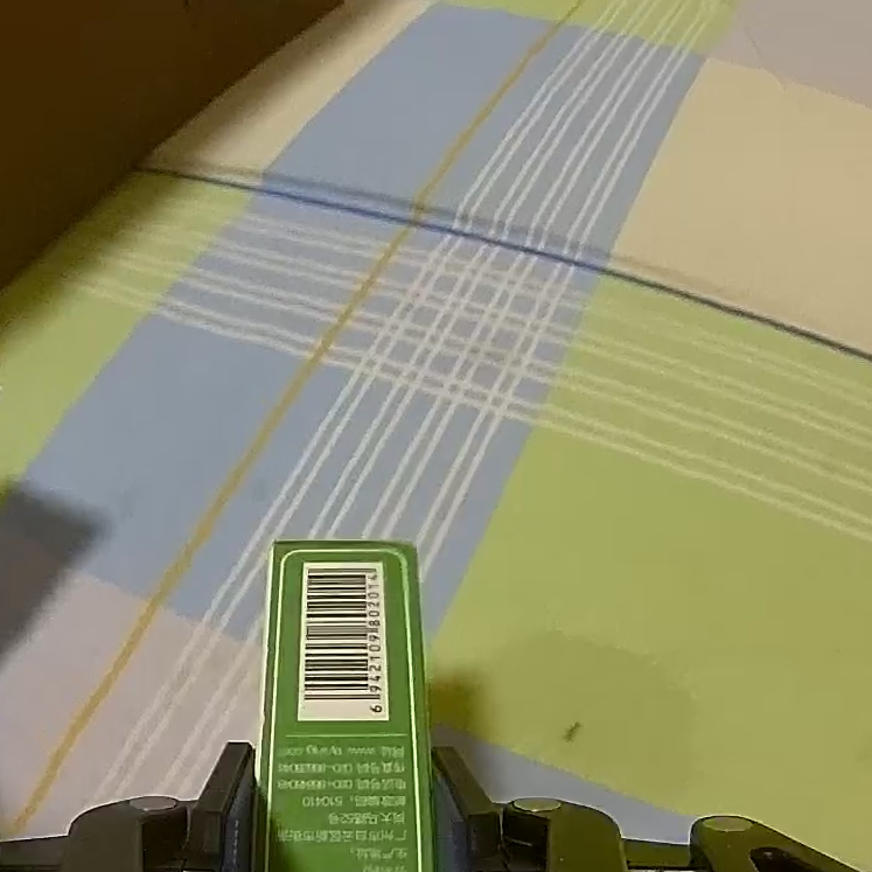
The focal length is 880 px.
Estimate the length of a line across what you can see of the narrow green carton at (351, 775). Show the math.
Real size ≈ 2.4 cm
Opposite edges: (258, 775), (431, 775)
Size in the image = 431 − 258 = 173 px
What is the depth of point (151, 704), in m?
0.227
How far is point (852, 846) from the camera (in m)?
0.183
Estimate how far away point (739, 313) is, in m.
0.269
